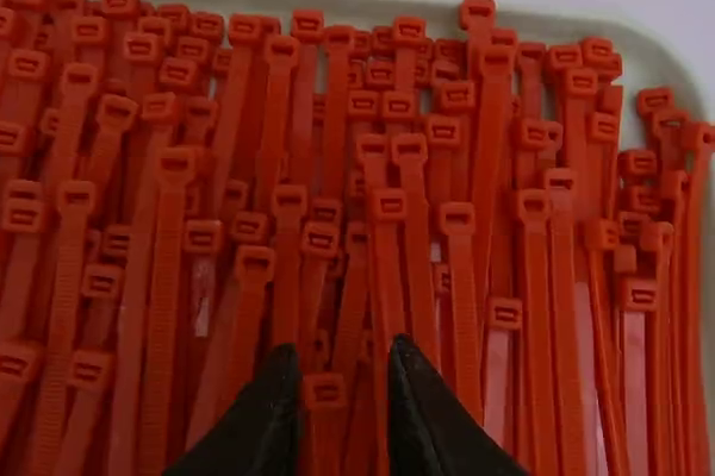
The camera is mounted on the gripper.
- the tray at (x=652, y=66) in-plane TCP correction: Right: 9.6 centimeters and up: 4.5 centimeters
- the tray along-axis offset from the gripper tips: 7.7 centimeters
